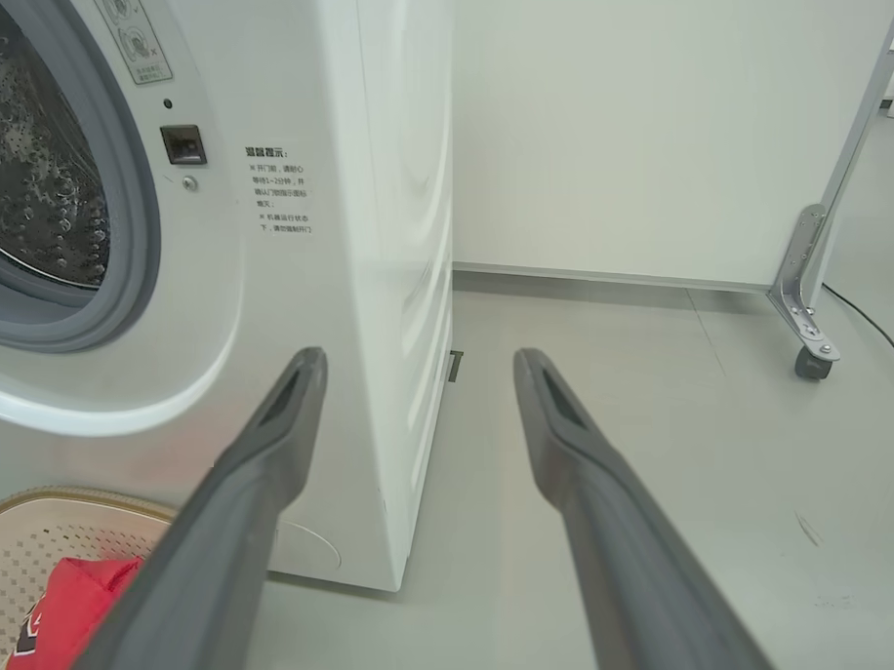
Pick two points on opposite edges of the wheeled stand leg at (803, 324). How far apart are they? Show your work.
Actual size ≈ 24.2 cm
Edge pixels: (795, 230), (808, 379)
Apparent size = √((808 - 795)² + (379 - 230)²) = 150 px
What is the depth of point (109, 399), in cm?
38.7
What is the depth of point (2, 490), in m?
0.498
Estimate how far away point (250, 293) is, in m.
0.279
